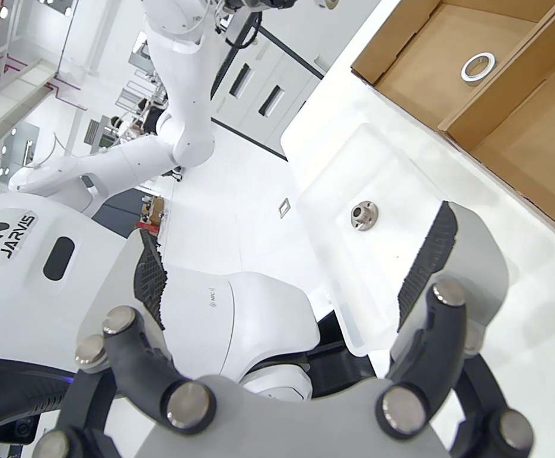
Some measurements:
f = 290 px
depth of the point at (x=190, y=310) relative to the point at (x=412, y=356), how much more
Report lengths in inches. Use a full sentence.
The point at (x=190, y=310) is more remote from the camera than the point at (x=412, y=356) by 16.0 inches.
Checking: how far is the point at (x=290, y=352) from my camera right now, in inches? Use a full sentence.
From where the picture was taken, the point at (x=290, y=352) is about 20.8 inches away.
If I drew a straight line from the point at (x=290, y=352) to the point at (x=241, y=122), how long would it be, in inches? Use a full sentence.
Going straight from the point at (x=290, y=352) to the point at (x=241, y=122) covers 34.7 inches.
How much distance separates the camera from the point at (x=241, y=122), in inches? Tell me briefly.
The point at (x=241, y=122) is at a depth of 43.6 inches.
